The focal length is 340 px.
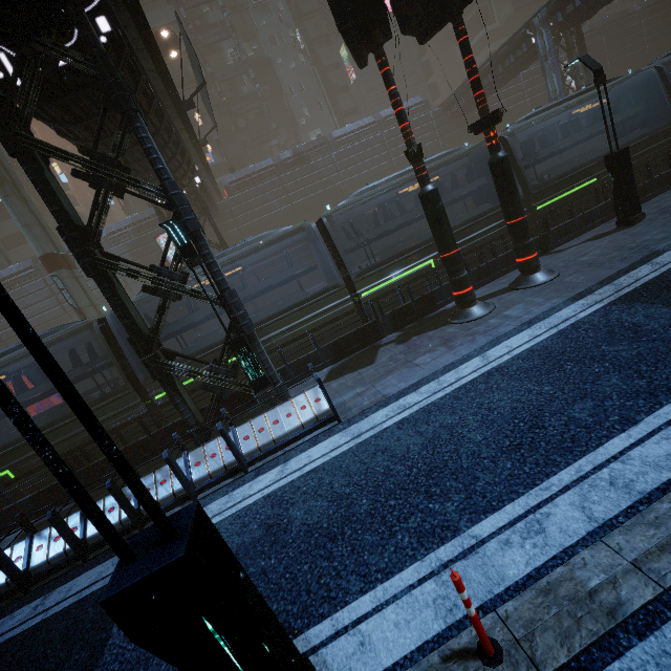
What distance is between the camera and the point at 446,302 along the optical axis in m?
12.1

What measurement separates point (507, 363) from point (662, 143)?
1617 cm

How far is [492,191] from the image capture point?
588 inches

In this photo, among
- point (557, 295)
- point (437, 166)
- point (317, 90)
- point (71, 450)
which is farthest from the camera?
point (317, 90)

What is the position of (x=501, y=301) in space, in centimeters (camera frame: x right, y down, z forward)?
(506, -104, 1021)

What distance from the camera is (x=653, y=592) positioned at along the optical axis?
277 centimetres

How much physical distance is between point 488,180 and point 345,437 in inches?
537

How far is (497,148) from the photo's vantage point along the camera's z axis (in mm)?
9586

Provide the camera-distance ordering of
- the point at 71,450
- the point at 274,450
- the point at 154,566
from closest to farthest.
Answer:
the point at 154,566, the point at 274,450, the point at 71,450

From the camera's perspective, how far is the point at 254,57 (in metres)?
42.9

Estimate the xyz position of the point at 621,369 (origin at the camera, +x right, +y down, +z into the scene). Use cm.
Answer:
(455, 54, 534)

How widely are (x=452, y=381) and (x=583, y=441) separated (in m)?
2.93

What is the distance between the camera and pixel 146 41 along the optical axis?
11117mm

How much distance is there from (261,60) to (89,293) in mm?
39247

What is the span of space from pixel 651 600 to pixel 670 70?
2570 centimetres

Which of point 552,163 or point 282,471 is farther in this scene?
point 552,163

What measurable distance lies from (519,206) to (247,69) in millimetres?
45343

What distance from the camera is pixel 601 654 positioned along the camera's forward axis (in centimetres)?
261

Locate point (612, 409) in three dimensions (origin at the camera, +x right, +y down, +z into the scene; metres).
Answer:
(3.88, 1.03, 4.70)

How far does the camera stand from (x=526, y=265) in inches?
409

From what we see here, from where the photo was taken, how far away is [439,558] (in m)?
3.82

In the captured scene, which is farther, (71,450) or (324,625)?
(71,450)
